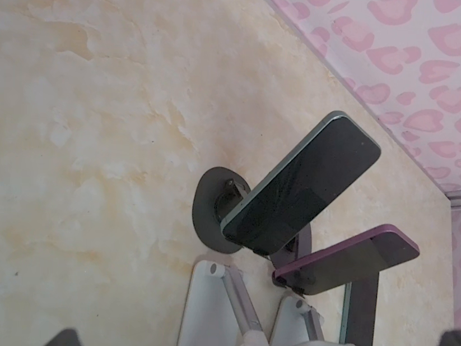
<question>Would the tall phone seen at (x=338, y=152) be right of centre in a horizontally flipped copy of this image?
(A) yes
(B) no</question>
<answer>(B) no</answer>
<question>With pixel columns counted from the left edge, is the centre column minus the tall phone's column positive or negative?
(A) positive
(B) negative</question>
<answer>(B) negative</answer>
